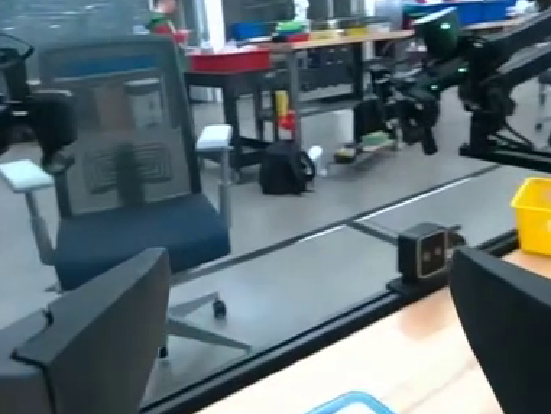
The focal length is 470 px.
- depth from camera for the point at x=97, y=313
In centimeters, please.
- The depth is 7.3 centimeters.
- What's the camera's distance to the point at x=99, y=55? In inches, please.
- Approximately 46.6 inches.
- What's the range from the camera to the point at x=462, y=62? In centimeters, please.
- Maybe 83.2 centimeters.
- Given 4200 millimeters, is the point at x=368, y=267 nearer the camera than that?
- yes
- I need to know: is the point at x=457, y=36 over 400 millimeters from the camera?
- yes
